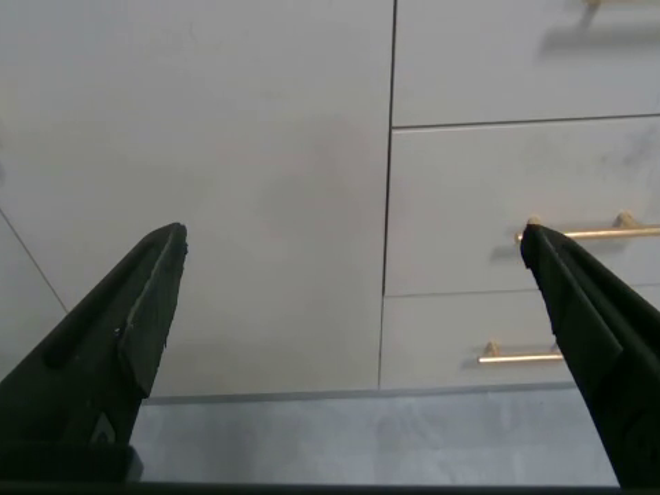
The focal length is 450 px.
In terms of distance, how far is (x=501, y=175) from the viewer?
0.47 meters

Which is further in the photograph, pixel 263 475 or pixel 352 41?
pixel 263 475

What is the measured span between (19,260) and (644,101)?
71.2 cm

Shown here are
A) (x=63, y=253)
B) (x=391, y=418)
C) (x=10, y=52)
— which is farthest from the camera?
(x=391, y=418)

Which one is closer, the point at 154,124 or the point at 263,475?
the point at 154,124

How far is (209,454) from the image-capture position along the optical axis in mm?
706

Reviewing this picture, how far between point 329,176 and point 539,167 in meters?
0.22

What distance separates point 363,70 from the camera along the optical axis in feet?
1.29

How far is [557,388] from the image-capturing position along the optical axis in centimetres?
77.3

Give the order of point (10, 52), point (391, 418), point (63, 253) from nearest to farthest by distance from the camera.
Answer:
point (10, 52), point (63, 253), point (391, 418)

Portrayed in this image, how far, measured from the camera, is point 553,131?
17.21 inches

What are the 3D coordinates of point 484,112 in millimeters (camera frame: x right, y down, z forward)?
(145, -128, 423)

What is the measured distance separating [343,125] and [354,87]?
4.0 centimetres

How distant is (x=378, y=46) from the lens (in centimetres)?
37.8

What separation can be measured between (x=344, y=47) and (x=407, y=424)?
598mm

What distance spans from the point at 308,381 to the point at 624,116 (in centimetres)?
59.5

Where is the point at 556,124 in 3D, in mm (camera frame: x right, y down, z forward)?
(218, -119, 433)

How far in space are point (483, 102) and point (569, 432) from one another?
596mm

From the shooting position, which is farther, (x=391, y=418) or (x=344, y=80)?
(x=391, y=418)

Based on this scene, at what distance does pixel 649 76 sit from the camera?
40.0 centimetres

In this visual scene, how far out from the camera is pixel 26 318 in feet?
2.06

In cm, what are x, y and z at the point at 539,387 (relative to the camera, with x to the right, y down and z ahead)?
(36.0, 24.1, 77.0)

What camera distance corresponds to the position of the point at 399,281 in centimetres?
58.9
